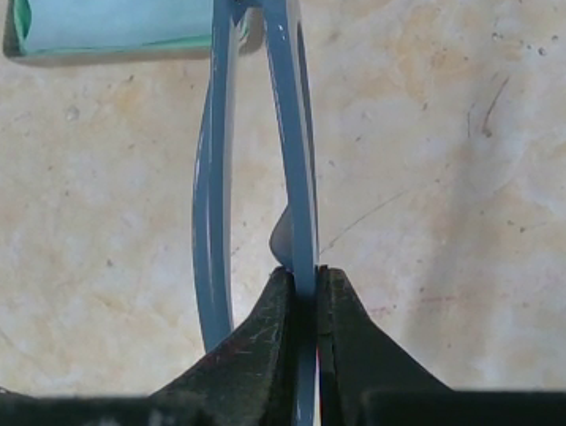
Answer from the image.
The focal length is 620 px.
The actual distance between the surface at (x=79, y=233) and the surface at (x=133, y=162) is close to two inches.
Checking the surface at (x=539, y=276) against the surface at (x=79, y=233), the farther from the camera turns out to be the surface at (x=79, y=233).
Looking through the camera, the surface at (x=133, y=162) is about thirteen inches away.
In this image, the depth of the surface at (x=555, y=29) is roughly ten inches.
The straight-line distance between the surface at (x=81, y=89) and the surface at (x=143, y=22) is two inches.
